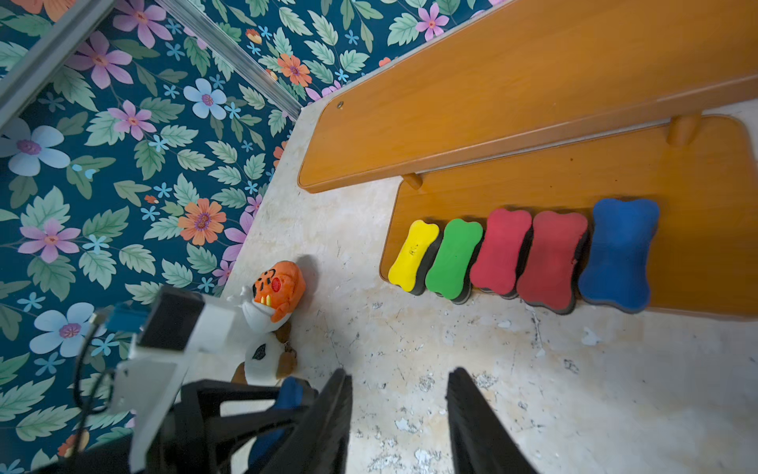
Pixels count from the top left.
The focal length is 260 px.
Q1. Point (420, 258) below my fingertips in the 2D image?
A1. No.

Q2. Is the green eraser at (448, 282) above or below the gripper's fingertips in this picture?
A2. In the picture, the green eraser at (448, 282) is above the gripper's fingertips.

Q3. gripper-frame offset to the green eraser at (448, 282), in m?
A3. The gripper should go 0.051 meters to the right, 0.057 meters down and 0.132 meters forward.

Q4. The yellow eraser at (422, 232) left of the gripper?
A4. No.

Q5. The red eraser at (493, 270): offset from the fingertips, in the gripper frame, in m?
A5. Using the gripper's own axes, the move from the fingertips to the red eraser at (493, 270) is 0.084 meters to the right, 0.038 meters down and 0.121 meters forward.

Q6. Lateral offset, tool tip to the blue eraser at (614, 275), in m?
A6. Maybe 0.144 meters to the right.

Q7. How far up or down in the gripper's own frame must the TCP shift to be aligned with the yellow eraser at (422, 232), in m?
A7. The gripper should go 0.038 meters down.

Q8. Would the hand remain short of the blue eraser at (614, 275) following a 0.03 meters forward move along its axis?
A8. Yes.

